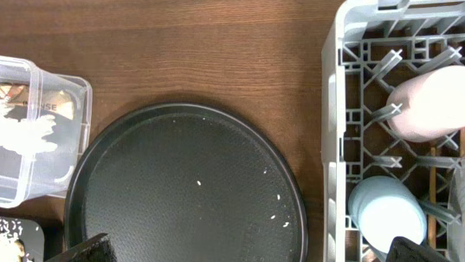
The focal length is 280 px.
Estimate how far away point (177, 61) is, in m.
0.420
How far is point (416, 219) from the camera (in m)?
0.256
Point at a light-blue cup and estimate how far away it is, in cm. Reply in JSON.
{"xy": [386, 213], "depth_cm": 26.2}
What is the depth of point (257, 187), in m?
0.389
